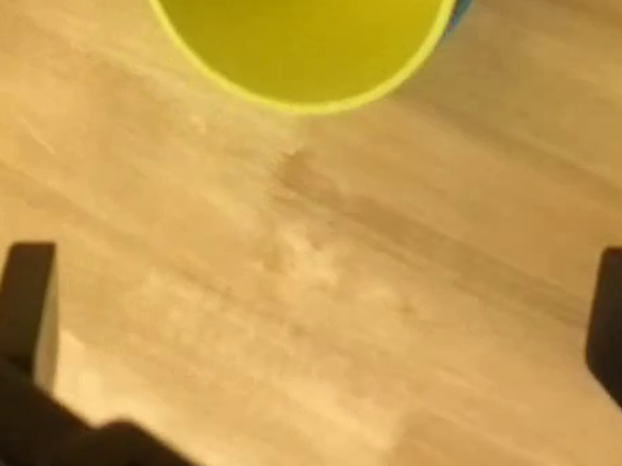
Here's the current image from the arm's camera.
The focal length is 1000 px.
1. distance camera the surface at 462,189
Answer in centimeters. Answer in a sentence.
Judging by eye, the surface at 462,189 is 35.2 centimetres from the camera.
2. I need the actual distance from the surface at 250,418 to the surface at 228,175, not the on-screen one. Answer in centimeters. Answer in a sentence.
The distance from the surface at 250,418 to the surface at 228,175 is 12.2 centimetres.
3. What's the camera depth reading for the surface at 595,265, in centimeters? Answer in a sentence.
The scene depth at the surface at 595,265 is 34.9 centimetres.
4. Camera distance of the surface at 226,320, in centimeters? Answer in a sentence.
The camera sees the surface at 226,320 at a depth of 42.6 centimetres.
